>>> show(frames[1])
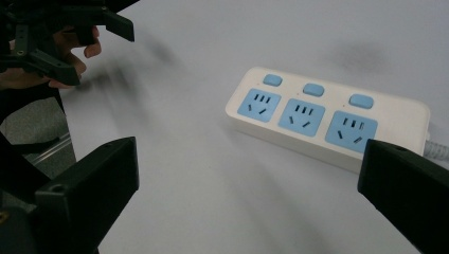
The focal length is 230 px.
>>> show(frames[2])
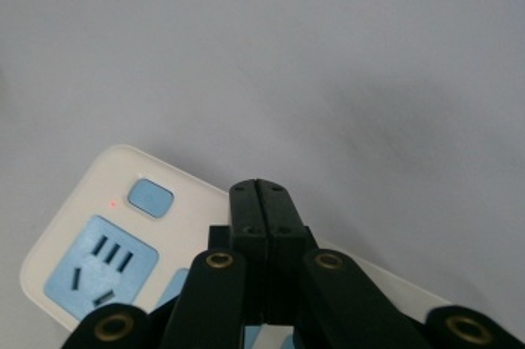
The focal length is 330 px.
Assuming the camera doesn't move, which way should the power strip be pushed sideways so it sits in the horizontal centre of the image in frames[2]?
Right.

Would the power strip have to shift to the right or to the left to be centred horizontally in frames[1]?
Left.

